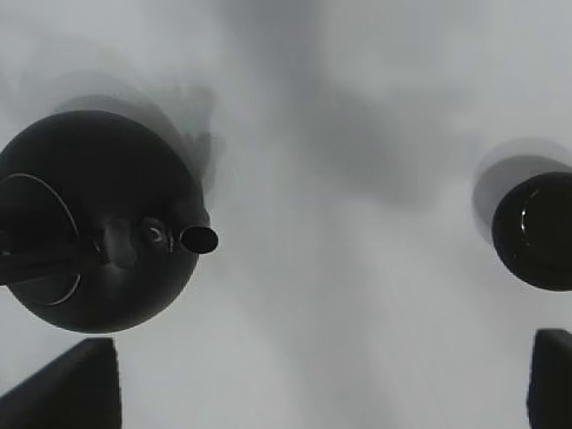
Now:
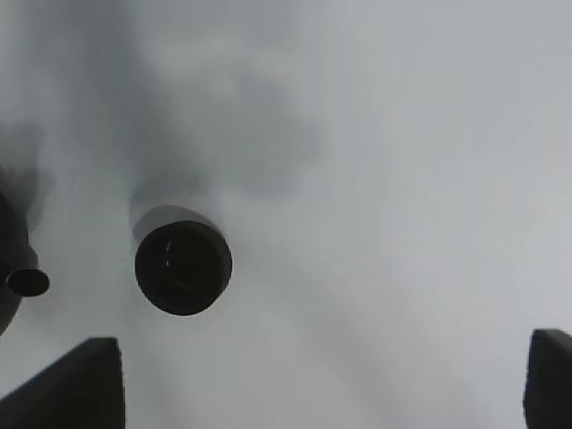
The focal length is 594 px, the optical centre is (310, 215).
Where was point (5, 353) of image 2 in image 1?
[187, 311]
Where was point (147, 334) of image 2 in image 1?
[315, 298]
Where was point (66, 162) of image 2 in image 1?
[235, 124]
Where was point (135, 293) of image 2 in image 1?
[303, 256]
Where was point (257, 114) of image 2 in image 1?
[429, 60]
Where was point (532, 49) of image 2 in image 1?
out of view
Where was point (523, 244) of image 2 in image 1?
out of view
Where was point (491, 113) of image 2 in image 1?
out of view
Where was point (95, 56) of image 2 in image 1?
[261, 13]
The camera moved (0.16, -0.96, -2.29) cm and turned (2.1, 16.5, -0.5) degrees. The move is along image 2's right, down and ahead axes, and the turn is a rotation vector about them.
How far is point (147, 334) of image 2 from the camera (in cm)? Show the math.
In image 1: (315, 298)
Lens distortion: small
Without the rotation = (315, 298) rotated by (-2.1, -16.5, 0.5) degrees = (138, 324)
Shift in y = 324 - 334 = -10 px
Pixels from centre = 324 - 215 = 109 px
Depth = (focal length * move down - pixels from centre * move ahead) / shift = (594 * (-0.96) - 109 * (-2.29)) / (-10) = (-570.24 - (-249.61)) / (-10) = -320.63 / (-10) = 32.1 cm
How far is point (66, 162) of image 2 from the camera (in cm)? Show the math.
In image 1: (235, 124)
Lens distortion: small
Without the rotation = (235, 124) rotated by (-2.1, -16.5, 0.5) degrees = (51, 138)
Shift in y = 138 - 162 = -24 px
Pixels from centre = 138 - 215 = -77 px
Depth = (focal length * move down - pixels from centre * move ahead) / shift = (594 * (-0.96) - (-77) * (-2.29)) / (-24) = (-570.24 - 176.33) / (-24) = -746.57 / (-24) = 31.1 cm
